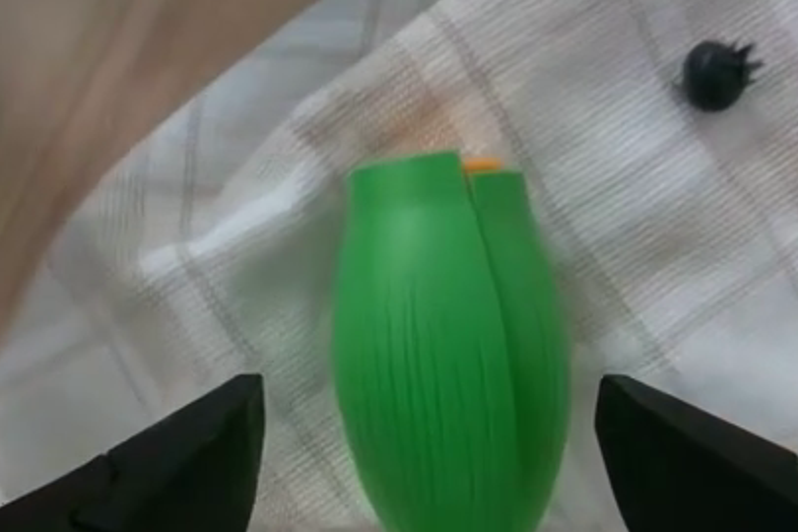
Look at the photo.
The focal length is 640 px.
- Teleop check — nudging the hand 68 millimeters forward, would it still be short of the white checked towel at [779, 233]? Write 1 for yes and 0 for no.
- 0
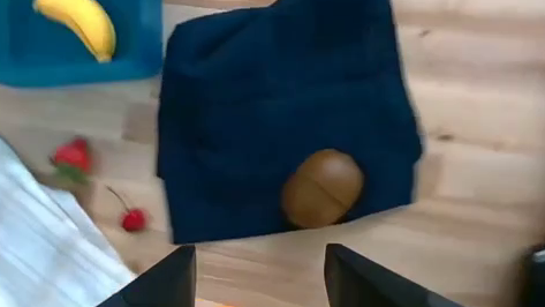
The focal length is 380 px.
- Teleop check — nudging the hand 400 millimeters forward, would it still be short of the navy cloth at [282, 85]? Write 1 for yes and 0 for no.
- 0
